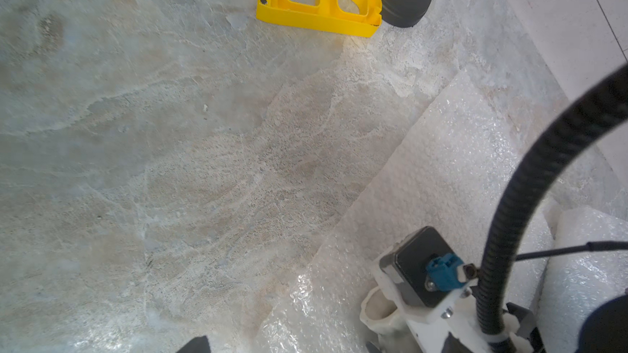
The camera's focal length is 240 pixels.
The gripper must shift which way to line up with the bubble wrap near column 581, row 287, left or right? Relative to my fingers, the bubble wrap near column 581, row 287 is on my right.
What's the z-distance of the bubble wrap near column 581, row 287 from the camera (m)? The bubble wrap near column 581, row 287 lies at roughly 0.349 m from the camera.
